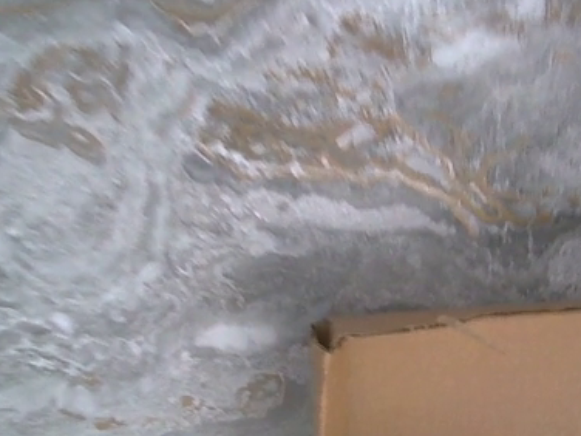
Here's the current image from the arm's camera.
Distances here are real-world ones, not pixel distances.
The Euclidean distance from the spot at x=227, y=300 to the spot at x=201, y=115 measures 0.077 m.
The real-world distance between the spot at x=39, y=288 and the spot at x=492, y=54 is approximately 0.213 m.
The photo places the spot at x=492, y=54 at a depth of 0.257 m.
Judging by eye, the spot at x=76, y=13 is 0.259 m from the camera.
